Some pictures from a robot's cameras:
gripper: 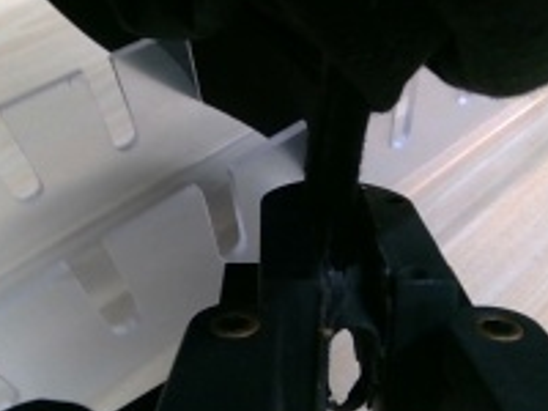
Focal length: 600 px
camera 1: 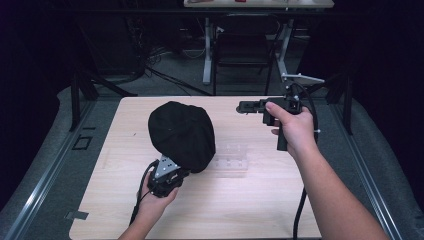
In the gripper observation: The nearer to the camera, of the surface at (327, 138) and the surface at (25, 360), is the surface at (327, 138).
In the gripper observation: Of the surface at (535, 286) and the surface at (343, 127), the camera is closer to the surface at (343, 127).
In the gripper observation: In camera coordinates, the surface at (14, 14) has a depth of 34 centimeters.
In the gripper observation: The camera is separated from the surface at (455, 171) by 26 centimeters.
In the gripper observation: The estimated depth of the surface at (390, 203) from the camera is 10 centimeters.
